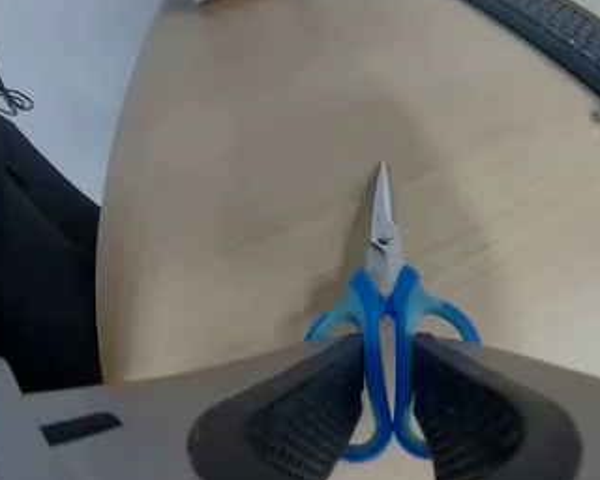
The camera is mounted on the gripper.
The distance from the camera to the surface at (332,235) is 0.160 m.
The camera depth at the surface at (569,81) is 0.158 m.
The surface at (424,160) lies at roughly 0.164 m from the camera.
Depth comparison of the surface at (244,23) and the surface at (190,192): the farther is the surface at (244,23).
The distance from the camera to the surface at (195,246) is 0.180 m.
The surface at (567,222) is at a depth of 0.121 m.
